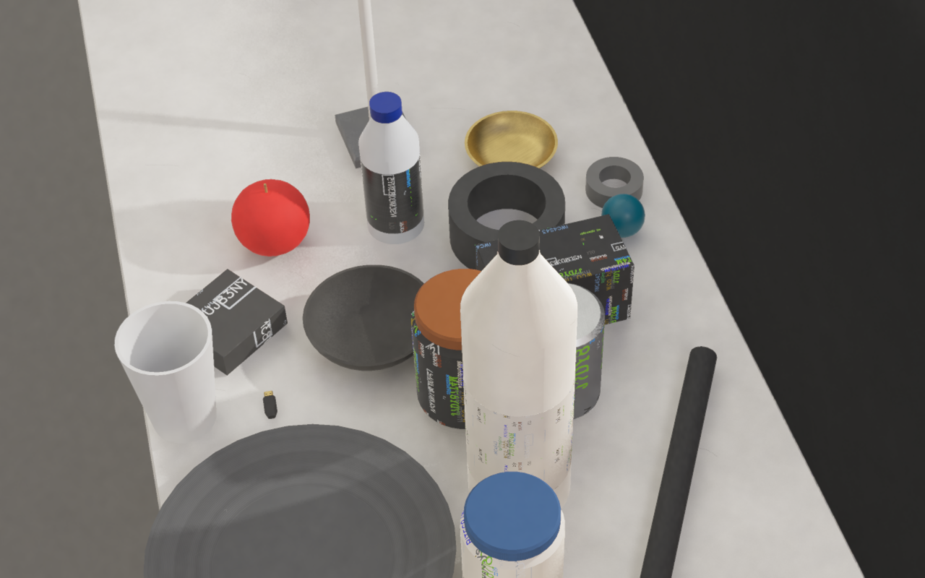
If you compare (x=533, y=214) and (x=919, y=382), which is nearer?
(x=533, y=214)

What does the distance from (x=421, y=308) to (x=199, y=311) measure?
19.3 cm

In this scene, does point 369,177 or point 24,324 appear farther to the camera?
point 24,324

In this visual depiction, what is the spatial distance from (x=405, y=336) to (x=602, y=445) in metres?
0.216

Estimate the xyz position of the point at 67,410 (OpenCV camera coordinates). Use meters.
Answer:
(-0.580, 0.179, 2.287)

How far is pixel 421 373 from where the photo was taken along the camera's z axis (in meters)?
1.349

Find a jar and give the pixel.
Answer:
[512, 529]

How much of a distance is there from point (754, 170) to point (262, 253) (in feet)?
2.728

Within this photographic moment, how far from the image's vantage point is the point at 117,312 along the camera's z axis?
2412mm

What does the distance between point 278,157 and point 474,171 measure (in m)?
0.224

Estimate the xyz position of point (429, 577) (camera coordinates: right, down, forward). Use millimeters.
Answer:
(-27, 235, 1266)

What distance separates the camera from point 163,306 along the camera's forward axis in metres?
1.345

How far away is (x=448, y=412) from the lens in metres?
1.362

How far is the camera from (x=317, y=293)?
1453 millimetres

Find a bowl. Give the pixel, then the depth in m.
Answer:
(511, 139), 1.627 m

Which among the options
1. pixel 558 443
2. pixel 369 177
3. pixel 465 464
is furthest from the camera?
pixel 369 177

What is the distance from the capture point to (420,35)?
5.742ft

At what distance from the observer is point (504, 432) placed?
1.217m

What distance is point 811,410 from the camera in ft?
6.783
